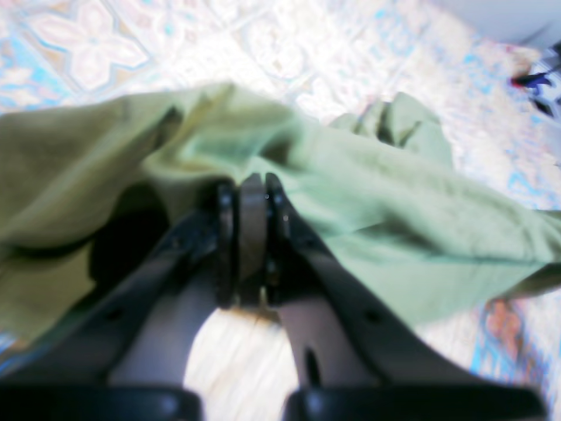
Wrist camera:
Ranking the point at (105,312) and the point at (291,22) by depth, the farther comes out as the point at (291,22).
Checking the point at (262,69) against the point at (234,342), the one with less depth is the point at (234,342).
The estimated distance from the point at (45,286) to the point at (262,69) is 11 inches.
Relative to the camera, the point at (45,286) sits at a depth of 7 inches.
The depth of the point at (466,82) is 24 inches.
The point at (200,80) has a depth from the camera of 12 inches.
